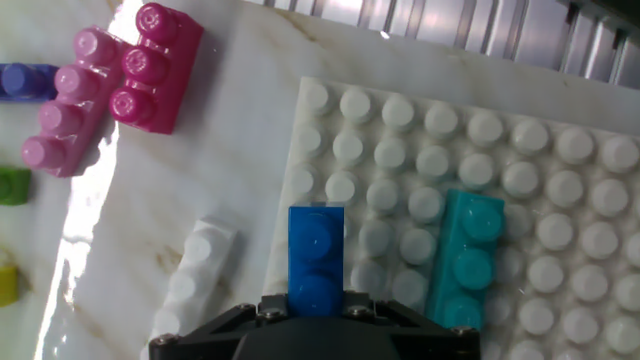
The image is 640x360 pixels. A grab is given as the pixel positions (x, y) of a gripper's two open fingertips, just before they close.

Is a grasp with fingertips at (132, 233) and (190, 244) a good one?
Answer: No

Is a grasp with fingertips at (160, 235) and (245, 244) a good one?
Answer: Yes

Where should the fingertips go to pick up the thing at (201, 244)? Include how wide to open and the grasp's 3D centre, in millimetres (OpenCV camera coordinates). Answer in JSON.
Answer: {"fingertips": [[178, 233], [226, 258]], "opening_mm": 43, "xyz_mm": [-95, 55, 356]}

